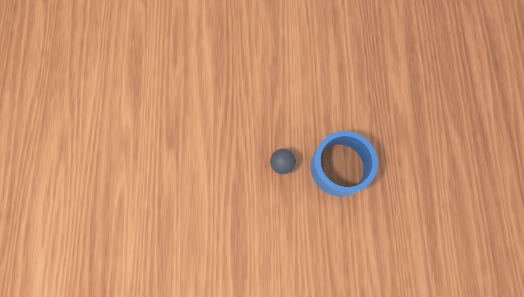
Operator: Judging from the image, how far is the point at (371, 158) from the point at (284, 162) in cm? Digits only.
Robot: 13
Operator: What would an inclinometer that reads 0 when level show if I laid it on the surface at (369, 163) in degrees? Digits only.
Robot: 89
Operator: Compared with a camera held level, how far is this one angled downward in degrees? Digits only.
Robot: 76
